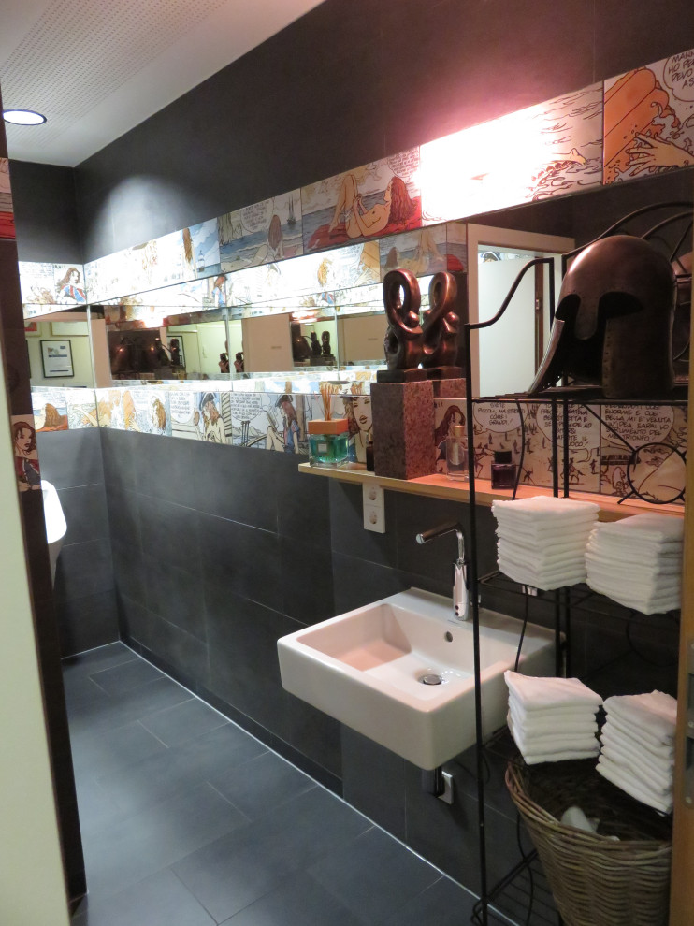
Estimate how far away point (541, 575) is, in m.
1.325
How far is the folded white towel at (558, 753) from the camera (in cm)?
135.0
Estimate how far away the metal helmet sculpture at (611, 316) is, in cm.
110.9
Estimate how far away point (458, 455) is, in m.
1.804
